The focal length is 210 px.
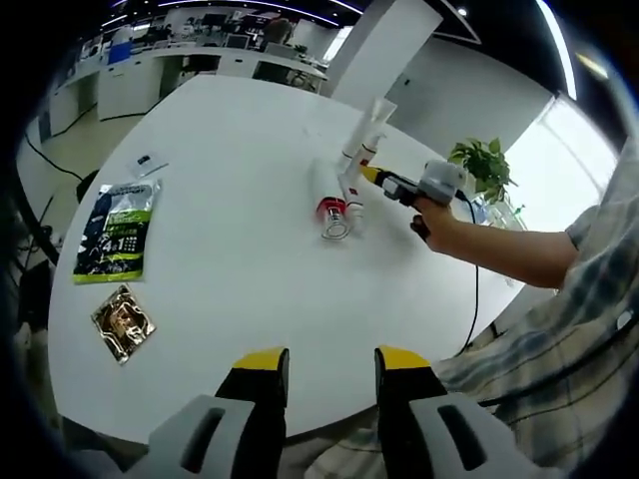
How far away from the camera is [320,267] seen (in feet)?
0.873

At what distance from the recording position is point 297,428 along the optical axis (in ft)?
0.476

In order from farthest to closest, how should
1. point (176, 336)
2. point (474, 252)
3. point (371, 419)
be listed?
point (474, 252), point (371, 419), point (176, 336)

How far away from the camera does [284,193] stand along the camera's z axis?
316 mm

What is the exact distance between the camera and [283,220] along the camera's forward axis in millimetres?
284

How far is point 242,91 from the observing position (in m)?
0.535

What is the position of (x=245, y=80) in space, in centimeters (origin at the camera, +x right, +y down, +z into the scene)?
(-36.8, -75.6, 63.7)

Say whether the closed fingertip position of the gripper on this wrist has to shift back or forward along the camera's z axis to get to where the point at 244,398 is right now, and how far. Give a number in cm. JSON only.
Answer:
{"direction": "back", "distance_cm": 6.4}

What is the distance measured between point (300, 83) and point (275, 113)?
4.454 m

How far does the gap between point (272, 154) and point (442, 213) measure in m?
0.329

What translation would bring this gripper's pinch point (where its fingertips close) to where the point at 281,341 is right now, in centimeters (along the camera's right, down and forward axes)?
(-4.5, 3.8, 6.9)

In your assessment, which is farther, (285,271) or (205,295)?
(285,271)

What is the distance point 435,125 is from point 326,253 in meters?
3.037

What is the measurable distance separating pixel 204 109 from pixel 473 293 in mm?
815

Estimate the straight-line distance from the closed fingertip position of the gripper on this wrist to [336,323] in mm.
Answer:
112

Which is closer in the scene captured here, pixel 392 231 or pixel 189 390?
pixel 189 390

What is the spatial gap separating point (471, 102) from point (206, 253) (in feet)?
10.342

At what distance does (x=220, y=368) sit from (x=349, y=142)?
1.465ft

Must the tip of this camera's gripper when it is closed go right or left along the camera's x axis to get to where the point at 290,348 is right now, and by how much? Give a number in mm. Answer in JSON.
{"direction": "left", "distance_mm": 36}

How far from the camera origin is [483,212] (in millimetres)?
759

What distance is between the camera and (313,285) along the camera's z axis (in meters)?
0.247

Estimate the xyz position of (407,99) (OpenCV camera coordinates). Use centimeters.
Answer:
(123.5, -240.3, 249.2)

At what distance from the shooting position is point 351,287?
0.270 meters

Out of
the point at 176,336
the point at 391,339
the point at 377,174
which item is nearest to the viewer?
the point at 176,336

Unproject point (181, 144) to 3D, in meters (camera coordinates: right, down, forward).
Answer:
(-0.271, -0.199, 0.278)

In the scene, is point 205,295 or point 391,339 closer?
point 205,295

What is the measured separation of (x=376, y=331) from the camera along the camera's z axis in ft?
0.811
